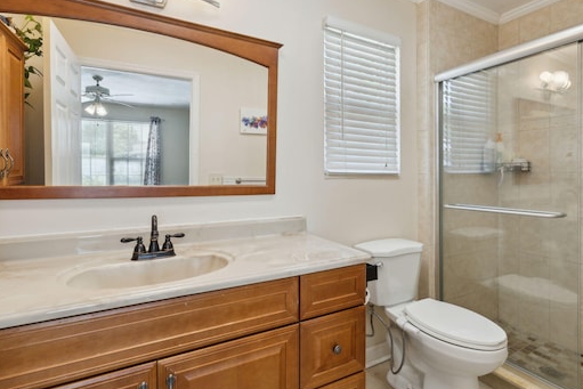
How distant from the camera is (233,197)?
5.33 ft

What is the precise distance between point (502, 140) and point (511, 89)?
0.33 m

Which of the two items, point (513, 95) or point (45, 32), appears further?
point (513, 95)

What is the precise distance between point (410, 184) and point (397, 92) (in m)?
0.64

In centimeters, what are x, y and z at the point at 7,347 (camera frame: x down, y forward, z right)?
(36, 77, -67)

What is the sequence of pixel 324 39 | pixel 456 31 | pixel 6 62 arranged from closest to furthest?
pixel 6 62
pixel 324 39
pixel 456 31

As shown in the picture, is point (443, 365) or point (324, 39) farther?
point (324, 39)

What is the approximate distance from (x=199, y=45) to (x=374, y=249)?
1.44 m

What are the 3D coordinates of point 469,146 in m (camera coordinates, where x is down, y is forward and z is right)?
(-0.33, 2.12, 1.24)

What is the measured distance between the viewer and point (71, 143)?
4.26ft

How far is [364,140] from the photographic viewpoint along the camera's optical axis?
6.53ft

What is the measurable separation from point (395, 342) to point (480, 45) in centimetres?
230

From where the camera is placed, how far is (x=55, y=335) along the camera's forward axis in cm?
81

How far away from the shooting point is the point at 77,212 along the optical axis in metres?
1.32

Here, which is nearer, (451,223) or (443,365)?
(443,365)

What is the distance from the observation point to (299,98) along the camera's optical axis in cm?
177

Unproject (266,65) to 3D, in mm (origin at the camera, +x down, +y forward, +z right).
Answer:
(-685, 1656, -130)

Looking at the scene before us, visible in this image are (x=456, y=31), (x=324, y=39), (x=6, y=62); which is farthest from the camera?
(x=456, y=31)

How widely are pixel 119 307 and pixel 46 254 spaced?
24.4 inches

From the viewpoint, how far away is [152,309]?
911 millimetres

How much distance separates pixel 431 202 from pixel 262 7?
1.62 metres

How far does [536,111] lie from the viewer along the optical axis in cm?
185

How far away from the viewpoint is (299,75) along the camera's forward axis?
177cm
